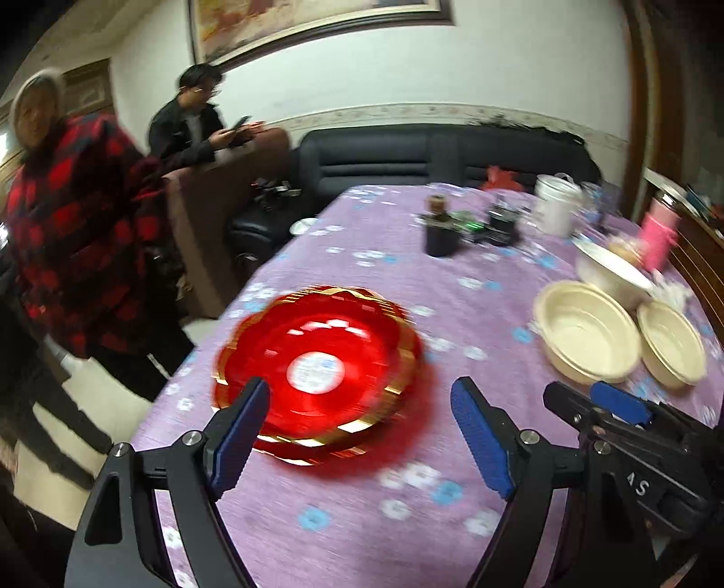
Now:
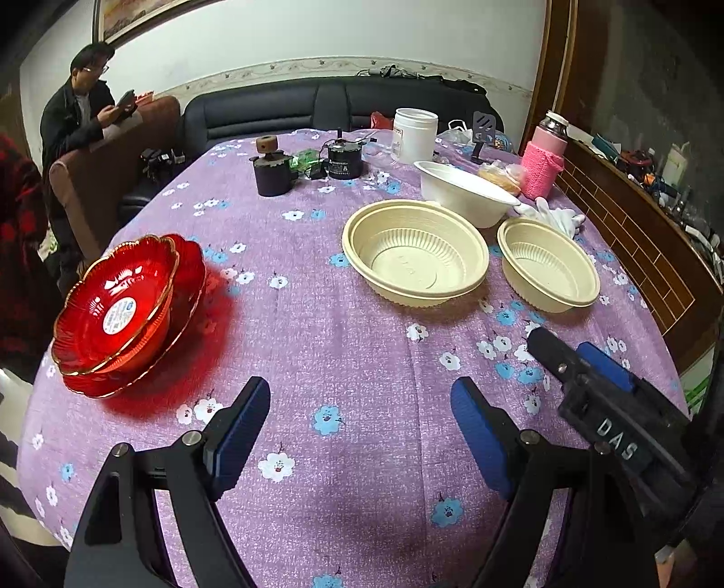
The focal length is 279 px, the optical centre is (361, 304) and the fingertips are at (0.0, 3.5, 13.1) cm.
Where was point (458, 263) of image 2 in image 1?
[612, 344]
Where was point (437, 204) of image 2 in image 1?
[598, 289]
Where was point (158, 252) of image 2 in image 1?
[363, 312]
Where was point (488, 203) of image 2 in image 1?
[635, 290]
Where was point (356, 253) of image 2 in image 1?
[545, 333]
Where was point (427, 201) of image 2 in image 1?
[588, 283]
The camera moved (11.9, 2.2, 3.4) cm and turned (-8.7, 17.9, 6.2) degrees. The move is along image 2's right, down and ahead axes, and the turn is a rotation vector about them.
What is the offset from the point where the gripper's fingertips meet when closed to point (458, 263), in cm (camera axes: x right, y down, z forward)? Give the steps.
Match in image 1: (612, 344)
Lens distortion: too large to triangulate
Depth by eye ≈ 29.7 cm
Right of the camera ≈ 11.0 cm
Down from the camera ≈ -4.7 cm
Offset = (right, down, depth) − fingertips = (11.0, -4.7, 29.7) − (0.0, 3.5, 13.1) = (11.0, -8.2, 16.6) cm
If I closed now, would that point be between the fingertips? no
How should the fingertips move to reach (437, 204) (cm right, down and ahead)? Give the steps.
Match in image 1: (598, 289)
Lens distortion: too large to triangulate
Depth by eye ≈ 31.2 cm
Right of the camera ≈ 9.3 cm
Down from the camera ≈ -12.1 cm
Offset = (right, down, depth) − fingertips = (9.3, -12.1, 31.2) − (0.0, 3.5, 13.1) = (9.3, -15.6, 18.1) cm
If I closed now, would that point be between the fingertips? no
